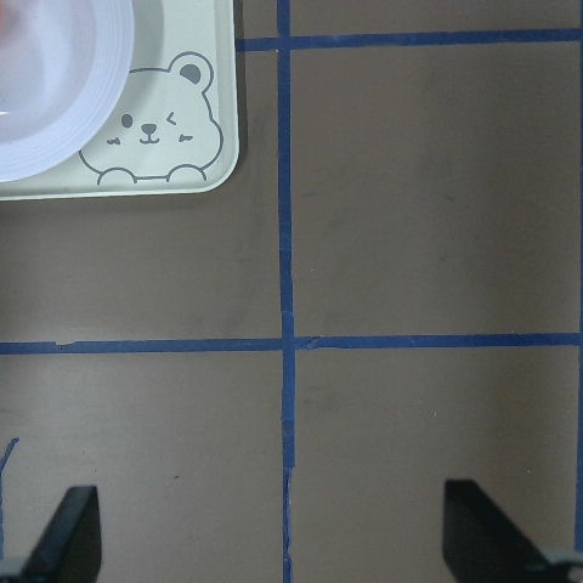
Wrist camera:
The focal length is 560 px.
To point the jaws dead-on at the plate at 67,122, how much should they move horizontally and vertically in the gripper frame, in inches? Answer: Left 5.5 inches, up 6.6 inches
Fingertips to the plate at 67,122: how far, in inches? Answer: 14.8 inches
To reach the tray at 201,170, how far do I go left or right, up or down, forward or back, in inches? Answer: Left 1.3 inches, up 5.0 inches, forward 11.9 inches
